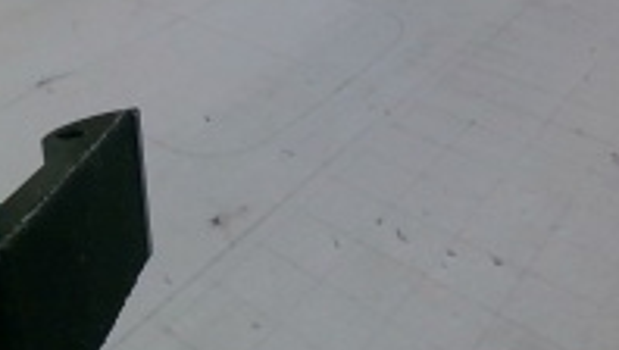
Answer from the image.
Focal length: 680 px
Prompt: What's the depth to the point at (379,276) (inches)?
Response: 8.1 in

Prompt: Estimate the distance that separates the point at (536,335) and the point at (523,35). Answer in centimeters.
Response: 17.6 cm

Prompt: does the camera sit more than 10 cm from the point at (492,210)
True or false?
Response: true

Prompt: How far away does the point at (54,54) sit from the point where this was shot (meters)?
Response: 0.309 m

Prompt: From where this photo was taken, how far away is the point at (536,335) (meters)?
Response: 0.189 m

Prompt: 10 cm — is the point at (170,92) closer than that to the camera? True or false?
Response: false

